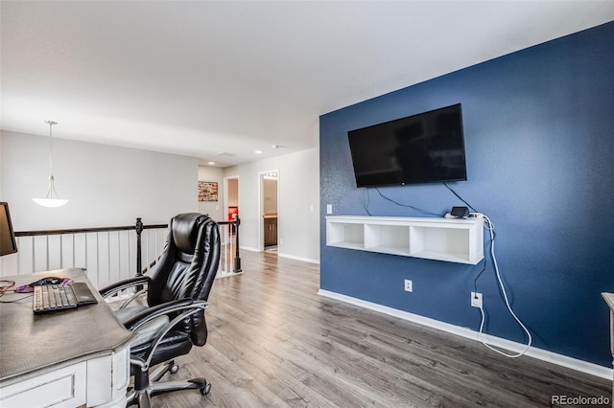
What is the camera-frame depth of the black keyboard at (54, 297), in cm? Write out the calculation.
Edges: (32, 300), (74, 295)
Real size across the line of sight ≈ 19.8 cm
Size in pixels = √((74 - 32)² + (300 - 295)²) = 42 px
Focal length ≈ 270 px
Distance = focal length · real size / size in pixels = 270 · 19.8 / 42 = 127.3 cm
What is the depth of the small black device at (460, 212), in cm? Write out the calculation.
Edges: (450, 212), (469, 212)
Real size across the line of sight ≈ 16.8 cm
Size in pixels = 469 - 450 = 19 px
Distance = focal length · real size / size in pixels = 270 · 16.8 / 19 = 238.7 cm
